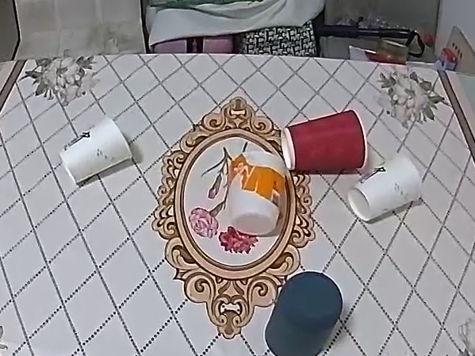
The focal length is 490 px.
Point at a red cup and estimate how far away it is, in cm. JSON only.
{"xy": [326, 142], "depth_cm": 63.2}
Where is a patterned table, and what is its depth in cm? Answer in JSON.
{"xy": [92, 300], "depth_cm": 57.9}
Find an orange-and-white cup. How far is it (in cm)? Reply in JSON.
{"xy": [252, 197], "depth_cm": 58.4}
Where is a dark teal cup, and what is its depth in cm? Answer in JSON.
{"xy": [304, 316], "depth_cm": 45.1}
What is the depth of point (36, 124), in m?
0.768
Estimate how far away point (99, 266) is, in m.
0.608
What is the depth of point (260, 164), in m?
0.599
